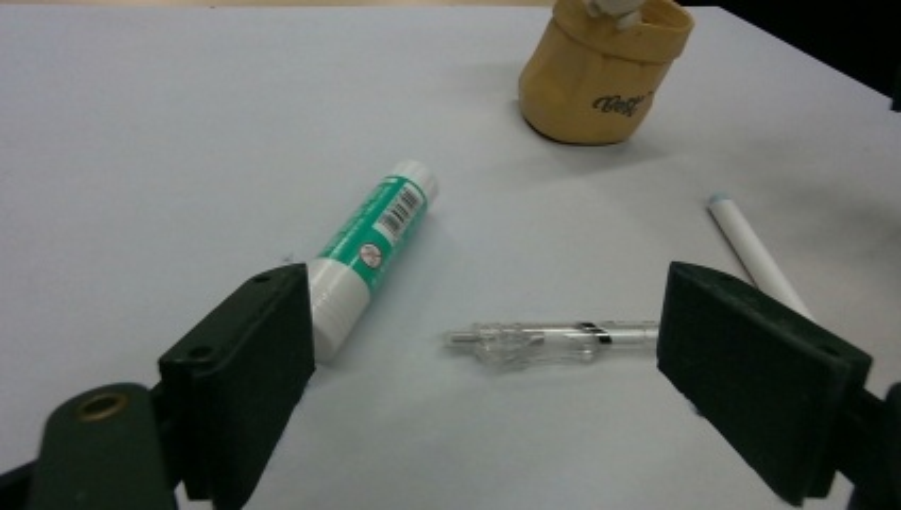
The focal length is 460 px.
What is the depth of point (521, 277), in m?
0.21
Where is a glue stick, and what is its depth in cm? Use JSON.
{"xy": [349, 268], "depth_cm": 16.3}
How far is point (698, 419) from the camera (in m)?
0.17
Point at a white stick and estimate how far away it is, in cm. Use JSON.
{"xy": [755, 258], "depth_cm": 23.6}
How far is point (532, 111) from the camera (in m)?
0.29
